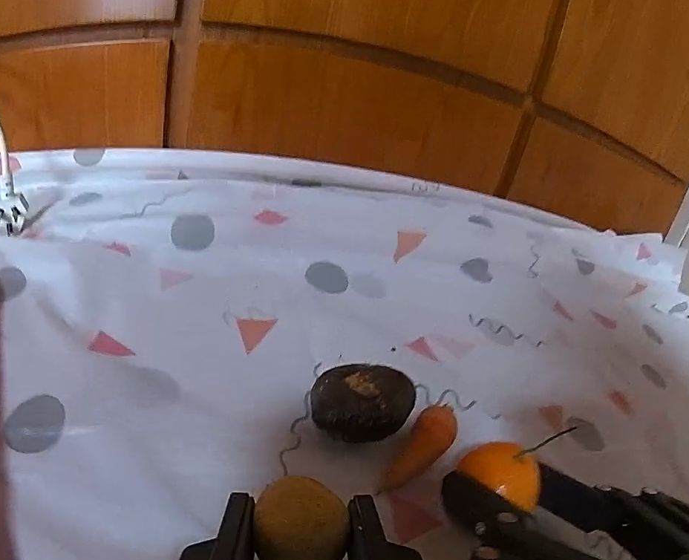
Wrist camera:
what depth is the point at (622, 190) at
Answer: Approx. 57.3 cm.
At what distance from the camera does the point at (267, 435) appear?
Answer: Approx. 18.6 cm.
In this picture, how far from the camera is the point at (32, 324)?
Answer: Approx. 20.0 cm.
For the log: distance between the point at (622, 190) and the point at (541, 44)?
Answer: Approx. 25.5 cm.
